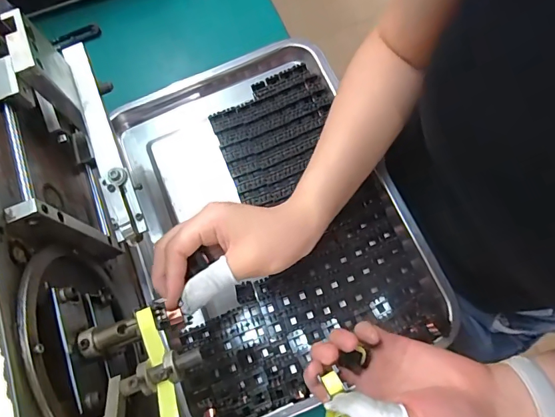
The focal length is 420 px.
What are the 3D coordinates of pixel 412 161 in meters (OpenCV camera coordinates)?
(0.176, -0.062, 0.553)

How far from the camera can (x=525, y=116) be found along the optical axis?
0.35 metres

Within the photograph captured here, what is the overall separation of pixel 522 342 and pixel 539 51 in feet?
1.28

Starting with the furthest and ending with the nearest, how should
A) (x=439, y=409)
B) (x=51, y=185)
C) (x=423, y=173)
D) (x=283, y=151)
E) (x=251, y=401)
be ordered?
(x=423, y=173)
(x=283, y=151)
(x=251, y=401)
(x=51, y=185)
(x=439, y=409)

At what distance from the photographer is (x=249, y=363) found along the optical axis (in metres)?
0.42

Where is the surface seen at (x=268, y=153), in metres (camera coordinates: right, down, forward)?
(-0.011, -0.063, 0.480)

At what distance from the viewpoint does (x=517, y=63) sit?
1.117ft

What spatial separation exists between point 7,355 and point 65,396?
5.1cm

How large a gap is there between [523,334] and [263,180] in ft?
1.28

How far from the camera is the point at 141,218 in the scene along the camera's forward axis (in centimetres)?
32.8

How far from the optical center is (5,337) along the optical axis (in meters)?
0.22

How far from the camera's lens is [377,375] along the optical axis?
0.34m

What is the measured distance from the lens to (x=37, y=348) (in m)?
0.23

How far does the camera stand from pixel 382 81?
1.287 feet

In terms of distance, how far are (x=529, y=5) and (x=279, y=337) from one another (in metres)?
0.36

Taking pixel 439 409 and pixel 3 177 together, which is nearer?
pixel 3 177

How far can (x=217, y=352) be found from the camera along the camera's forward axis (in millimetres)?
425

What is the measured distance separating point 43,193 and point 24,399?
0.17m

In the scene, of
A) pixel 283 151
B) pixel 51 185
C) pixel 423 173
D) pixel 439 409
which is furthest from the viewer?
pixel 423 173

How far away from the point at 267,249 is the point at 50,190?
0.18m

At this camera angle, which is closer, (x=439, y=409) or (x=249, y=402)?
(x=439, y=409)

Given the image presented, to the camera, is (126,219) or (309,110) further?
(309,110)

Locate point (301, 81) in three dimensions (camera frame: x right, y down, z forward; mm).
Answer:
(28, -152, 499)
